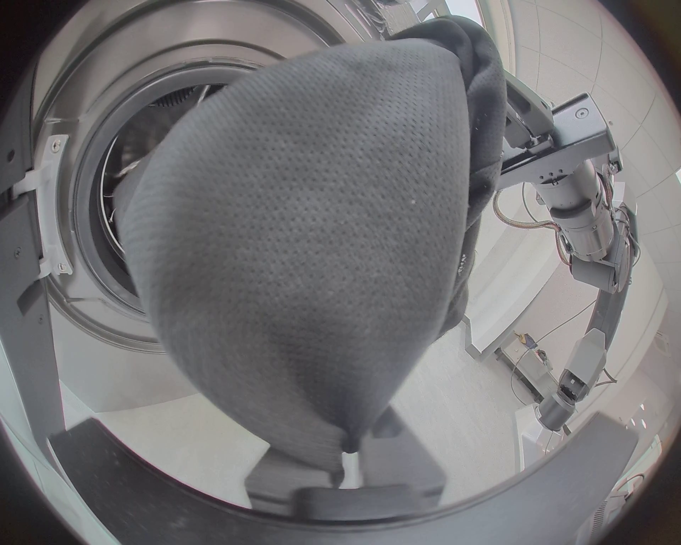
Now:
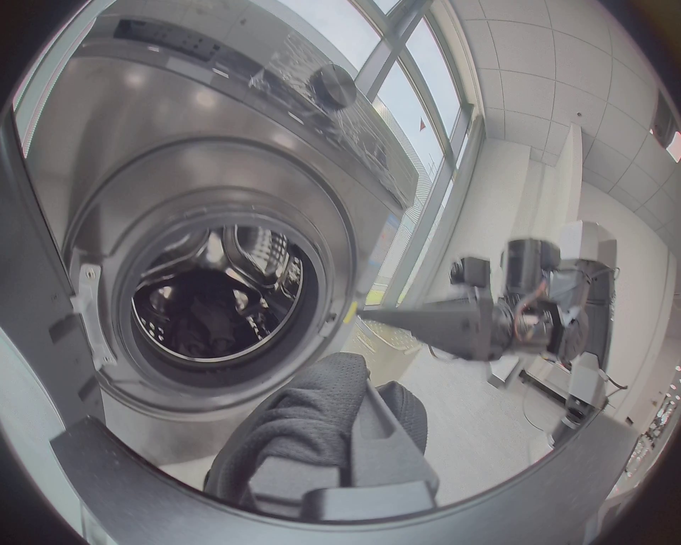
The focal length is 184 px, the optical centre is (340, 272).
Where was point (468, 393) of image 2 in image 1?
[447, 357]
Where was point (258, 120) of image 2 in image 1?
out of view
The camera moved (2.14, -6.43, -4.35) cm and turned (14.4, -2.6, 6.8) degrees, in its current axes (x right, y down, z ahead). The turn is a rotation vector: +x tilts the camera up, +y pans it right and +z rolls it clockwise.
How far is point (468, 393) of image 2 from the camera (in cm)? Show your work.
Match in image 1: (447, 357)
Lens distortion: too large to triangulate
Depth ≈ 100.4 cm
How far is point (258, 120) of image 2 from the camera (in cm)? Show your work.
Match in image 1: out of view, so can't triangulate
Depth ≈ 13.7 cm
